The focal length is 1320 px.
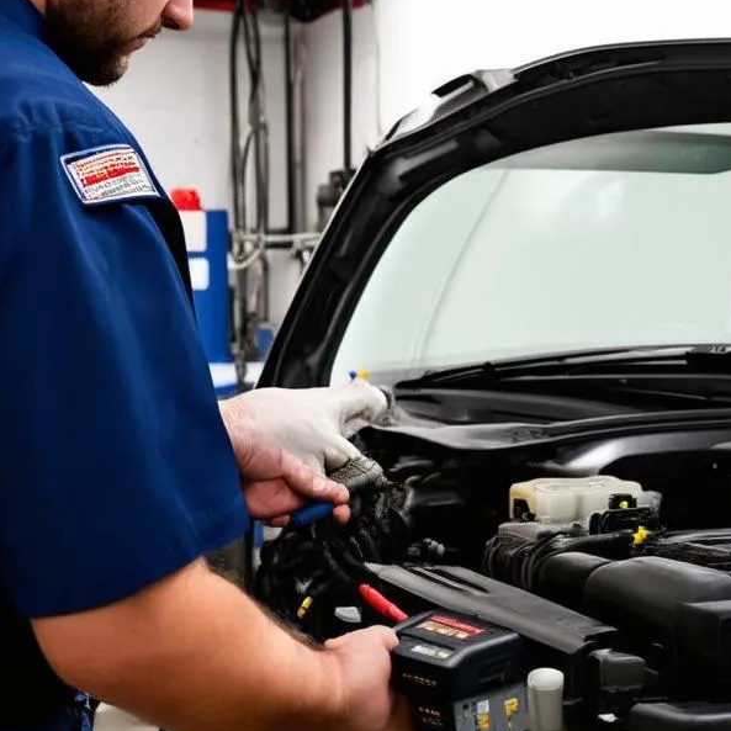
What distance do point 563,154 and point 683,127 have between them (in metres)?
0.25

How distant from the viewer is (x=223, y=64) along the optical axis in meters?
7.66

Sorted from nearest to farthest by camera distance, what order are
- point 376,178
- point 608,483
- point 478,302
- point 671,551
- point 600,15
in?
1. point 671,551
2. point 608,483
3. point 376,178
4. point 478,302
5. point 600,15

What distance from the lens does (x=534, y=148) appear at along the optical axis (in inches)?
101

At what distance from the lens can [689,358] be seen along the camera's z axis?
2.58 metres

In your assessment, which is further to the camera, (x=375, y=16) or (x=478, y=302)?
(x=375, y=16)

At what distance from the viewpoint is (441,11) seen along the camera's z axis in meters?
6.39

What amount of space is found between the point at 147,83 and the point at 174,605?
6.70 meters

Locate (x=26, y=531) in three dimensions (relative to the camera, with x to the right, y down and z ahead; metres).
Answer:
(-0.26, 0.13, 1.01)

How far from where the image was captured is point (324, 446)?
6.11 ft

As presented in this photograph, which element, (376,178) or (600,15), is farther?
(600,15)

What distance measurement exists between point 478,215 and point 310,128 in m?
4.68

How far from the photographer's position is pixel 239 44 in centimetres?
771

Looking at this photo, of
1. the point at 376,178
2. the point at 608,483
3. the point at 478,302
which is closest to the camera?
the point at 608,483

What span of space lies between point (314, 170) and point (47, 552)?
683 cm

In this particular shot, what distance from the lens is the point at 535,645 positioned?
1.51 m

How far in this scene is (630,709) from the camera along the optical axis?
4.59ft

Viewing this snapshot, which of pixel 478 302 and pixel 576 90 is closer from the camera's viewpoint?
pixel 576 90

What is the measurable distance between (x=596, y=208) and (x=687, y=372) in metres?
0.58

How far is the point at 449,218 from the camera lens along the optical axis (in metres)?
3.17

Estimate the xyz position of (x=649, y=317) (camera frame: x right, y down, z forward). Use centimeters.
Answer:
(60, -10, 284)

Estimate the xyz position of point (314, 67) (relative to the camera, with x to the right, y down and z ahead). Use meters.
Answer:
(-0.29, -1.75, 7.67)

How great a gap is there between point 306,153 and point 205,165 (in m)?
0.61
